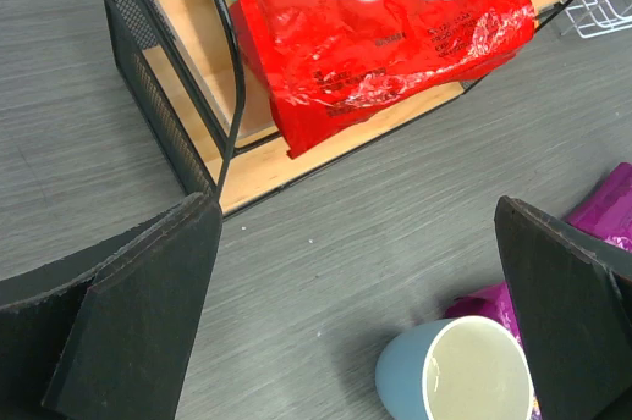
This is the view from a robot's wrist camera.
Is the red bag at 361,17 situated farther than 4.7 cm from the tips of the gripper's fingers, straight-line? Answer yes or no.
Answer: Yes
Quick question: if the gripper goes left, does it move away from the blue mug? Answer yes or no.
Answer: Yes
depth check: moving the blue mug to the red bag at 361,17, does it go closer to the camera or farther from it?
Answer: Closer
is the red bag at 361,17 down or up from the blue mug in the photo? one word answer
Answer: Up
